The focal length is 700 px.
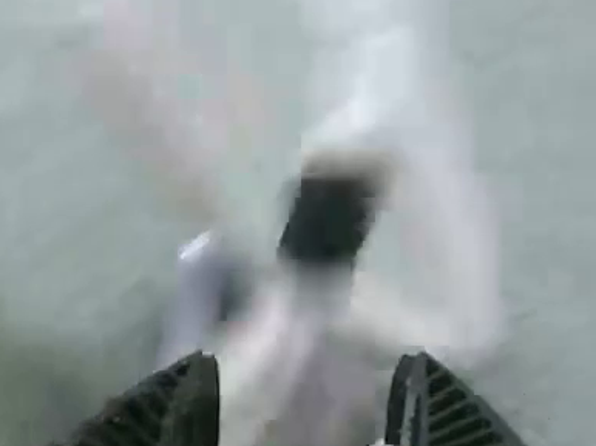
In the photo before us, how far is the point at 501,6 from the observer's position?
1.323 ft

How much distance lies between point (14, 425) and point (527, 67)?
0.310m

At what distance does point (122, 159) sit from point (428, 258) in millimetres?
151

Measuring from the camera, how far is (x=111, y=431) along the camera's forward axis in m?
0.104

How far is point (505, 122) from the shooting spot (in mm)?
372

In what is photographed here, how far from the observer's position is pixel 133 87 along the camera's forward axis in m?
0.343

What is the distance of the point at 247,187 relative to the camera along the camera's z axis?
332 mm

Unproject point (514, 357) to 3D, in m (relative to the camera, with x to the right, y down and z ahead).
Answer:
(0.099, 0.061, 0.322)

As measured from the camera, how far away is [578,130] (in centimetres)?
37.8

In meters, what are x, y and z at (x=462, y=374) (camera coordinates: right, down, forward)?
(0.073, 0.068, 0.314)

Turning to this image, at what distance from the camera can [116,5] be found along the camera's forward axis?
36.0cm

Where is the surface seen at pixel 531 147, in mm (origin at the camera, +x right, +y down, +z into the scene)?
(119, -38, 369)

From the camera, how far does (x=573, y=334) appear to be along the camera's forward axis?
13.04 inches

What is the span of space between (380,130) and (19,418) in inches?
8.44

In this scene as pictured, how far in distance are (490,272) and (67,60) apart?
22.7 centimetres

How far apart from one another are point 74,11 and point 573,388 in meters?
0.299

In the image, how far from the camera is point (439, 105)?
14.56 inches

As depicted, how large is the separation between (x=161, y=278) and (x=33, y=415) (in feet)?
0.253
